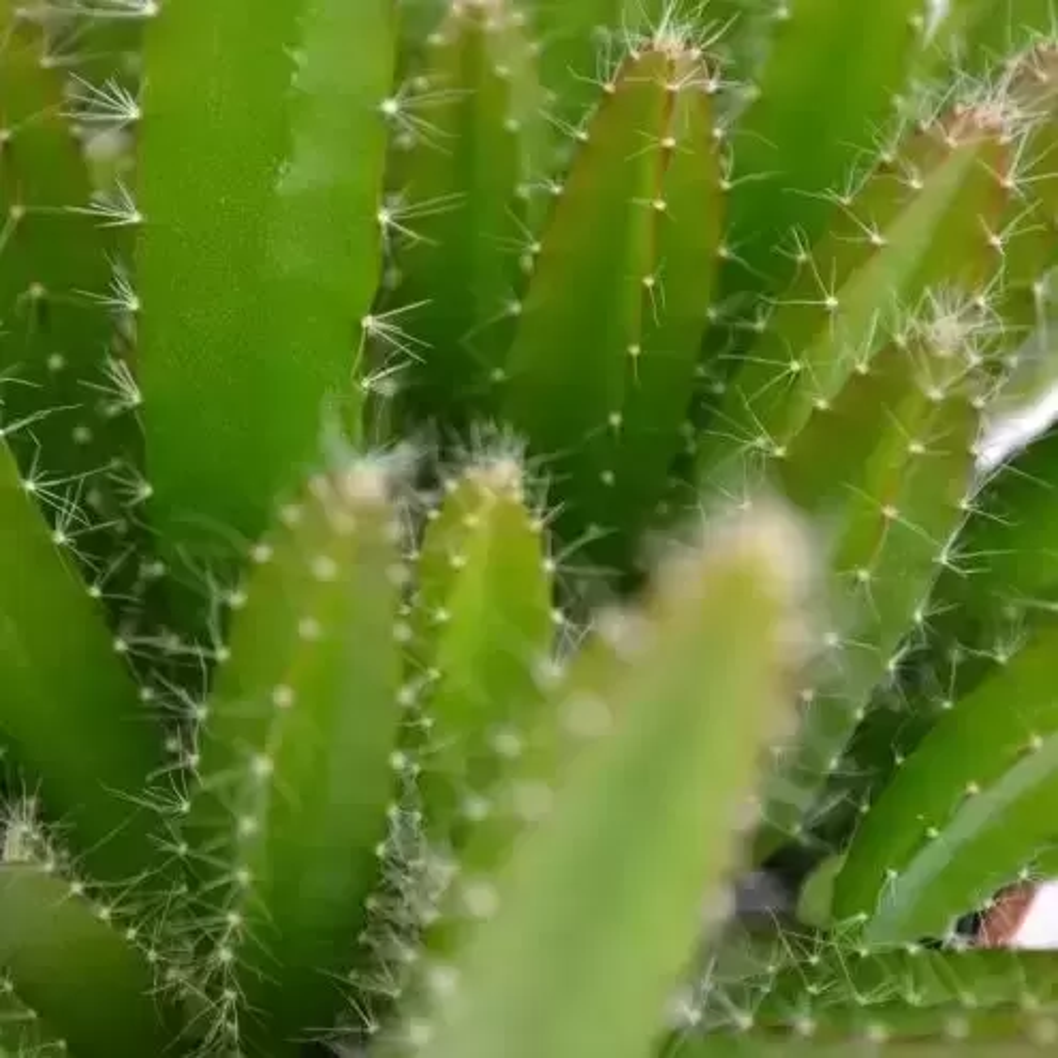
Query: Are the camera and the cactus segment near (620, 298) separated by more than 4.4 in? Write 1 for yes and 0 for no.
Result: 1
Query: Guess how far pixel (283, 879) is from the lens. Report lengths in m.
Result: I'd say 0.215 m.
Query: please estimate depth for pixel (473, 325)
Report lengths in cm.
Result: It's roughly 26.0 cm from the lens.
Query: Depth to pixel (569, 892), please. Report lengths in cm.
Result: Looks like 15.7 cm.
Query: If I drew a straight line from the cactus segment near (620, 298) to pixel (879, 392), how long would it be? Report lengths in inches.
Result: It's about 1.3 in.
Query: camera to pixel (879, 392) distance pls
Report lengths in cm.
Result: 22.7 cm, roughly.
